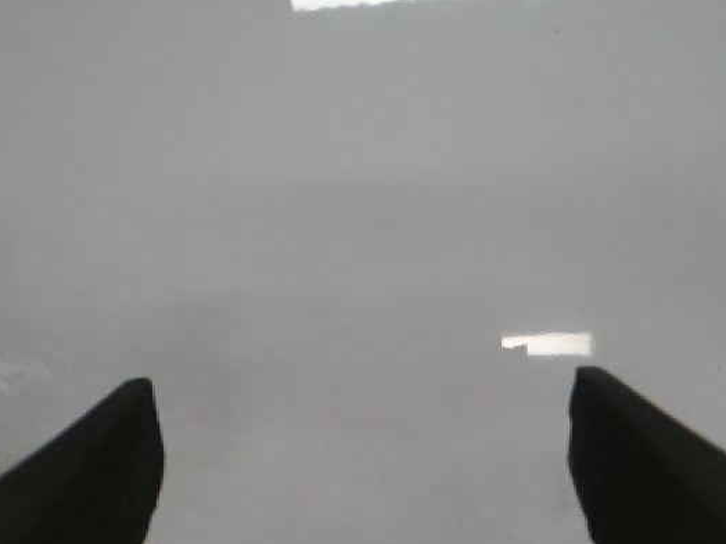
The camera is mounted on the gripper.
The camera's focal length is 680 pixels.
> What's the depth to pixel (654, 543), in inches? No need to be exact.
3 in, roughly.
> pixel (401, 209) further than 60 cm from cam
No.
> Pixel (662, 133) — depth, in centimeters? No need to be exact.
Close to 27 cm.
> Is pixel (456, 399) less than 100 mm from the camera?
No.
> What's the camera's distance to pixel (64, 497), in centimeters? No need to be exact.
Somewhere near 8 cm.
